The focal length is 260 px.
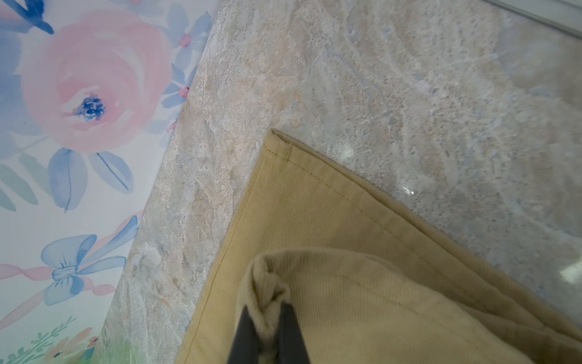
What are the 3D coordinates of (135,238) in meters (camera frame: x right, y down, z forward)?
(-0.239, 0.080, 0.383)

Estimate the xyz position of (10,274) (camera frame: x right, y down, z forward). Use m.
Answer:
(-0.338, 0.103, 0.291)

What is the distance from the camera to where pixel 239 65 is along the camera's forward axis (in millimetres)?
241

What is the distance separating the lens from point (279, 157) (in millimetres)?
218

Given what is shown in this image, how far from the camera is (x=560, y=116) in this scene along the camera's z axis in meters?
0.135

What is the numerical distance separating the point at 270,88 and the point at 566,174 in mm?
193

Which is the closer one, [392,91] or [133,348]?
[392,91]

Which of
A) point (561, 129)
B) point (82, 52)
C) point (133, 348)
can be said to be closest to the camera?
point (561, 129)

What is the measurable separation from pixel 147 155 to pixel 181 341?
0.752ft

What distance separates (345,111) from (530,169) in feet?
0.349

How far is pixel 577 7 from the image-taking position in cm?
12.9

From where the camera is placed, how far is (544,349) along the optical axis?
0.450ft

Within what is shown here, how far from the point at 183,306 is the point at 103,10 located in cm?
31.0

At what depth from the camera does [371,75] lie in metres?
0.179

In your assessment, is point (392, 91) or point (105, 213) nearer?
point (392, 91)

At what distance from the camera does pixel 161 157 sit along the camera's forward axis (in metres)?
0.331

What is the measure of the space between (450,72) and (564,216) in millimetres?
88

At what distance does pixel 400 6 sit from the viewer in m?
0.166

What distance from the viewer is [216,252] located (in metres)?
0.283

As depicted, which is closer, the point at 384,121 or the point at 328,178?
the point at 384,121

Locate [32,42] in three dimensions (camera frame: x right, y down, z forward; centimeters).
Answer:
(-20.1, -10.2, 18.3)

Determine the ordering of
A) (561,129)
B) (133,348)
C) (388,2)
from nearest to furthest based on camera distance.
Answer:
(561,129)
(388,2)
(133,348)

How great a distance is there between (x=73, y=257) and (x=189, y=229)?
18.6 centimetres
